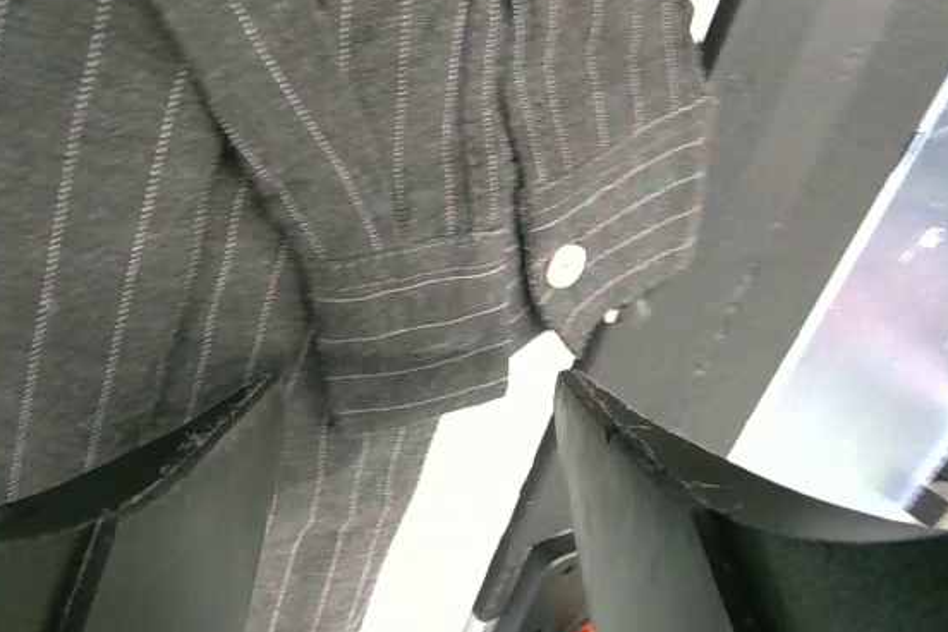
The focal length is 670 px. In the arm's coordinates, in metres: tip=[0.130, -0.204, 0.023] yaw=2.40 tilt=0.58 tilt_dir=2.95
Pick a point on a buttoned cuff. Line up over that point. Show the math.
Buttoned cuff: at (435, 320)
Spot straight below the gripper: (394, 352)
Offset right in the image ~ 0.010 m
Offset up in the image ~ 0.007 m
Image right, in the arm's axes = (cos(yaw), sin(yaw)) = (cos(2.40), sin(2.40)) = (-0.737, 0.675)
Image up, in the arm's axes = (-sin(yaw), cos(yaw)) = (-0.675, -0.737)
Move = offset right * image right + offset up * image up = 0.010 * (-0.737, 0.675) + 0.007 * (-0.675, -0.737) = (-0.012, 0.002) m
Target = tip + move = (0.130, -0.204) + (-0.012, 0.002) = (0.118, -0.202) m
Length of the move = sqrt((-0.012)**2 + 0.002**2) = 0.012 m
Lined up before moving (within 0.02 m)? 0.012 < 0.02, so yes
